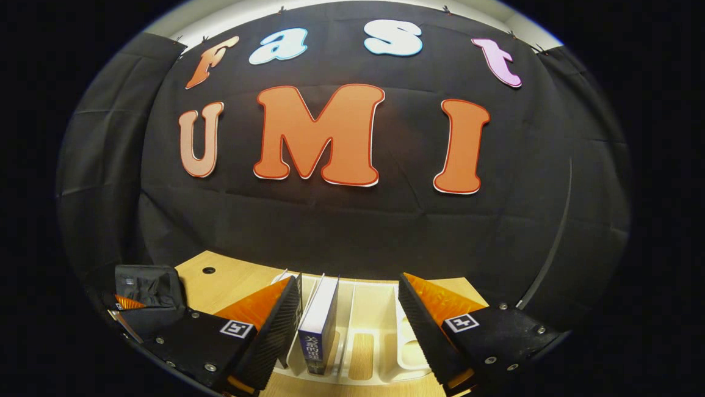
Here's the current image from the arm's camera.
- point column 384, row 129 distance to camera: 17.4 in
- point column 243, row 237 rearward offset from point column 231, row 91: 5.7 in
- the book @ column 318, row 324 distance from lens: 6.5 in
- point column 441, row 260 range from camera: 21.5 in
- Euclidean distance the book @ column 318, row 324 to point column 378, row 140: 17.1 in
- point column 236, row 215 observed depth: 22.6 in
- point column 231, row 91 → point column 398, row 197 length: 25.3 in
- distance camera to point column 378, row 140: 17.8 in
